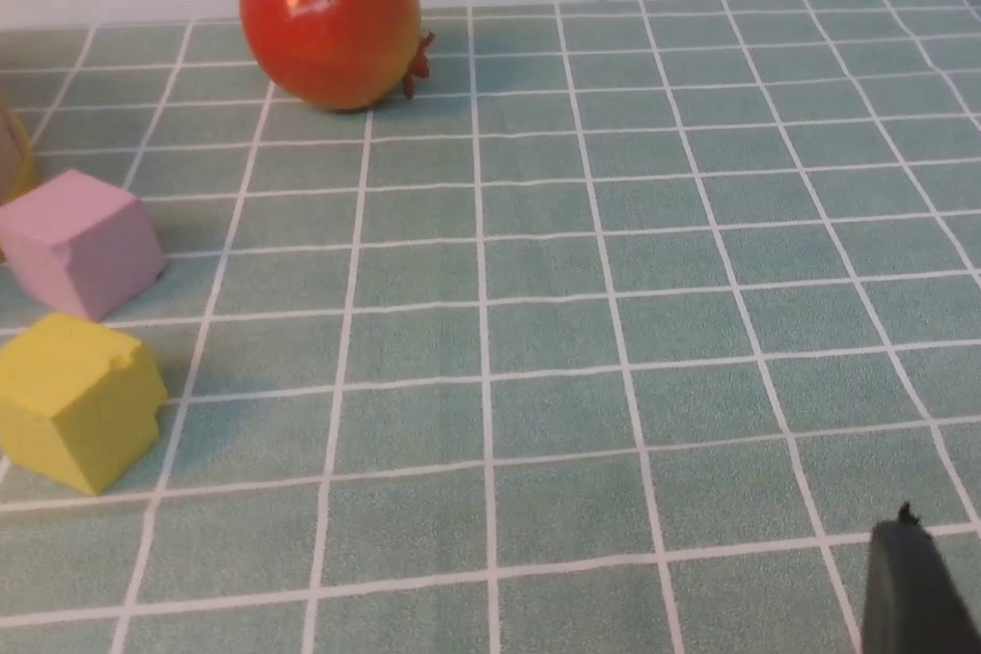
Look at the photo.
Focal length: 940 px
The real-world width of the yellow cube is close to 5 cm.
